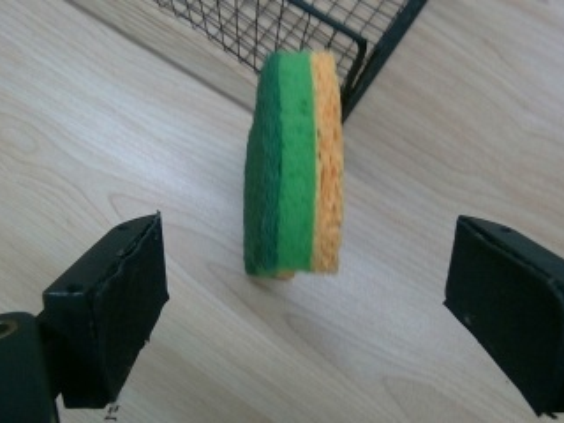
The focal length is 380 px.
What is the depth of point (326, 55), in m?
0.134
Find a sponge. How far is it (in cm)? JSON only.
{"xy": [295, 145], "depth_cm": 11.8}
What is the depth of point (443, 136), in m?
0.235
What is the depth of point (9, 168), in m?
0.217
